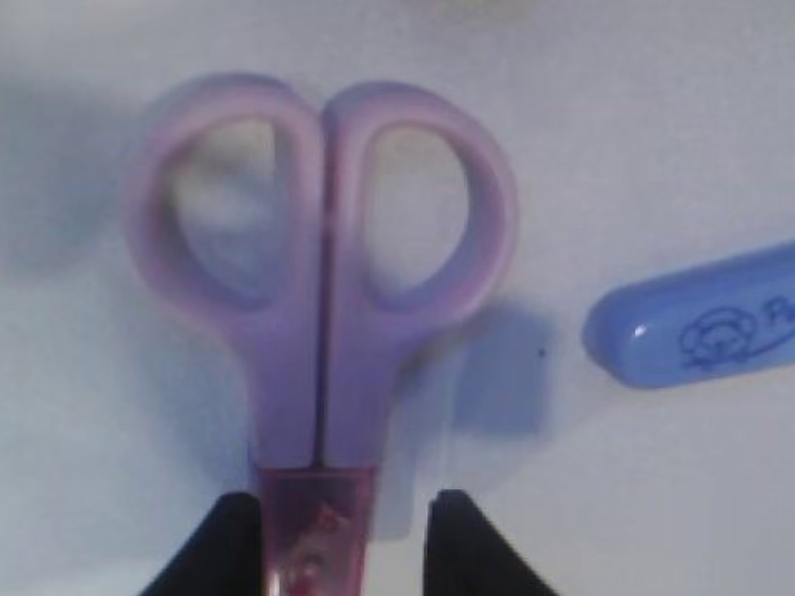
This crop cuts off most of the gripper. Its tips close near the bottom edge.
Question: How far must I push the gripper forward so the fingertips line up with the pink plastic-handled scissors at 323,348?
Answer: 0.4 inches

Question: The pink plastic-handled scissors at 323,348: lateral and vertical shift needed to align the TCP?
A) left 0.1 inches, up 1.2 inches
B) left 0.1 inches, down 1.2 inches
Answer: A

